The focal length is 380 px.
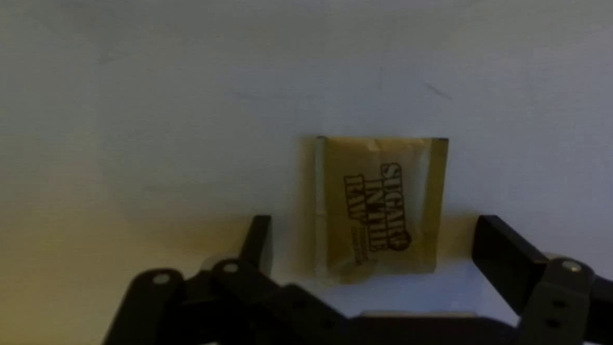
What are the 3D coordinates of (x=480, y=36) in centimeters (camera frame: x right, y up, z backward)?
(6.3, 4.9, -14.0)

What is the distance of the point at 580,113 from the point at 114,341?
0.563 feet

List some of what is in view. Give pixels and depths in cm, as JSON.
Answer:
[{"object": "brown sugar pkt", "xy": [380, 203], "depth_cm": 15.1}]

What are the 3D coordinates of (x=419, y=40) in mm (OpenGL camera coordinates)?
(41, 48, -139)

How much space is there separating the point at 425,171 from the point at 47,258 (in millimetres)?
159

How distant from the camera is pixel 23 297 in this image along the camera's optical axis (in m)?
0.163

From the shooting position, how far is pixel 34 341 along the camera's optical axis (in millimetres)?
168

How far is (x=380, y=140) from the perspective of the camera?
147 mm

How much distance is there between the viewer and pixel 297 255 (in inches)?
6.35

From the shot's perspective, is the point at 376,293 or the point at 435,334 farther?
the point at 376,293

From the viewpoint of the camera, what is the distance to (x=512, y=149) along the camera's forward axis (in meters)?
0.151

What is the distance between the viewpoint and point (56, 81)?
0.142m

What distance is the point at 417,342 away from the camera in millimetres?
87

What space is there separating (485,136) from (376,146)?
0.043m

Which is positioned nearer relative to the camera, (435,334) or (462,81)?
(435,334)

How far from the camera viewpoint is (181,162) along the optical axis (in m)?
0.151

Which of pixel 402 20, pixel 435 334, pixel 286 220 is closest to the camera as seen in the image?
pixel 435 334
